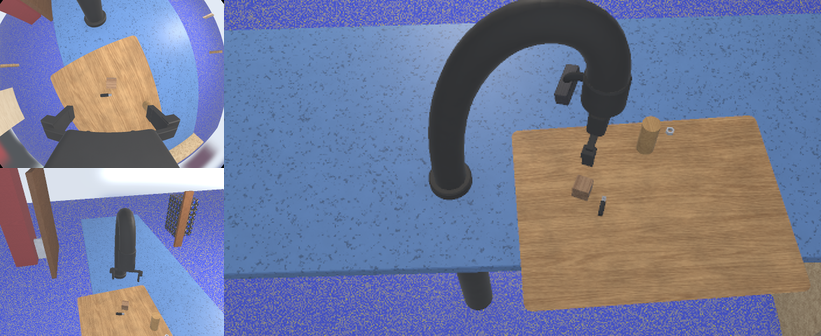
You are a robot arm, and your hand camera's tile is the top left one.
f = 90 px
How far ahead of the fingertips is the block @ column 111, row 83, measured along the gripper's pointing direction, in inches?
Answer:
7.0 inches
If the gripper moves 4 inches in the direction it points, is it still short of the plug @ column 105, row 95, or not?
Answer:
yes
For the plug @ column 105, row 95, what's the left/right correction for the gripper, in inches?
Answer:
0.7 inches to the left
